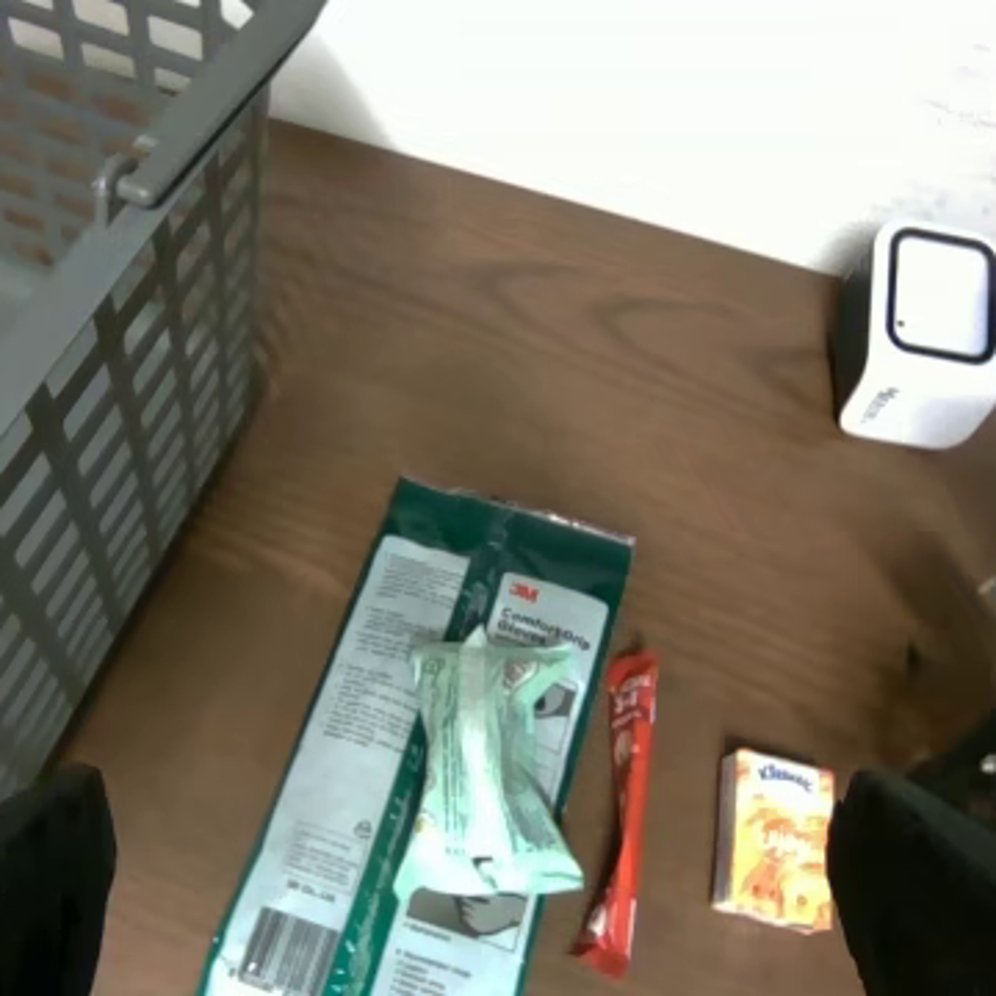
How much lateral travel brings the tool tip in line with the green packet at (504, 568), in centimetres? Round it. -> Right by 2 centimetres
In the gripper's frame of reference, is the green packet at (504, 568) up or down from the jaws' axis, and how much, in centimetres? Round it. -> Down by 18 centimetres
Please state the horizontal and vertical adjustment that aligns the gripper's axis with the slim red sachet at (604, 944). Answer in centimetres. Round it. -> Right by 6 centimetres; down by 28 centimetres
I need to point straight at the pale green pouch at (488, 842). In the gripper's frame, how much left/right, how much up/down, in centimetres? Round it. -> Right by 1 centimetre, then down by 23 centimetres
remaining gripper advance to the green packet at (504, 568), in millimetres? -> 357 millimetres
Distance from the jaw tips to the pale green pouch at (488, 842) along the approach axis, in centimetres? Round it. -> 21 centimetres
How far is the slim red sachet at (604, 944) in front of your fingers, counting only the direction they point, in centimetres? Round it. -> 20 centimetres
